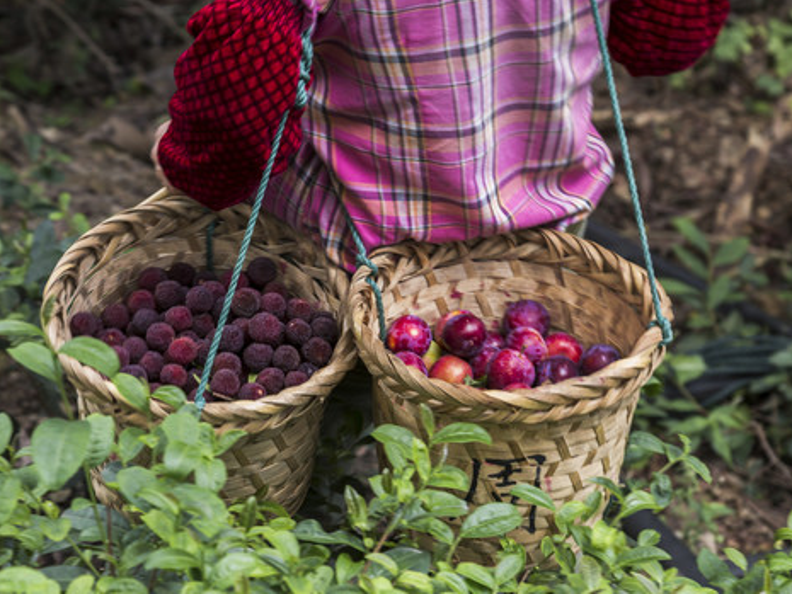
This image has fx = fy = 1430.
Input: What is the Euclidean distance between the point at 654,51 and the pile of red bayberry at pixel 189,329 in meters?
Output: 0.61 meters.
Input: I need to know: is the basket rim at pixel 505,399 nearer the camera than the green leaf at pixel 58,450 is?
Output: No.
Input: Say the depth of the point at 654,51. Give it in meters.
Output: 1.63 meters.
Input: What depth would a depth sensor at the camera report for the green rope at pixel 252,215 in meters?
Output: 1.38 meters.
